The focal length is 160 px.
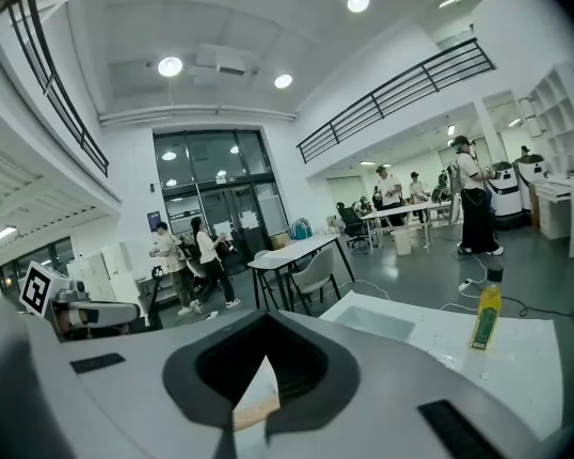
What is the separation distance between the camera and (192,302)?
2481mm

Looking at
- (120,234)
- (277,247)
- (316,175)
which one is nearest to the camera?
(120,234)

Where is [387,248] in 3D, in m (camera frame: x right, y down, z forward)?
(2.064, 0.374, 3.062)

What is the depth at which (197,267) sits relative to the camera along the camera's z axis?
2.985 m

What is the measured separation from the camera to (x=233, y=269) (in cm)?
421.4

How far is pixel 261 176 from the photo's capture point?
204.82 inches

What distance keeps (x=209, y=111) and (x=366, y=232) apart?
209.04 inches

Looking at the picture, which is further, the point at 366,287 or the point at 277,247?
the point at 277,247

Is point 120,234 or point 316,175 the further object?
point 316,175

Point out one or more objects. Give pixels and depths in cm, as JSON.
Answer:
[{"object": "pan", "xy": [378, 323], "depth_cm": 29.9}]

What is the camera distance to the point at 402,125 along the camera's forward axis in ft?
9.943

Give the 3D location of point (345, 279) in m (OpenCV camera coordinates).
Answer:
(0.899, 0.755, 2.380)

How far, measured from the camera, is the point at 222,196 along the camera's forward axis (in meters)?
4.379

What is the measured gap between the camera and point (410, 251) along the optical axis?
2414mm

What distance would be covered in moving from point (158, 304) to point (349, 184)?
839.8 cm

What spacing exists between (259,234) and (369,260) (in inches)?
125.94

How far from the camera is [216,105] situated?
3.801m

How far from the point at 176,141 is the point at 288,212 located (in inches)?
164.48
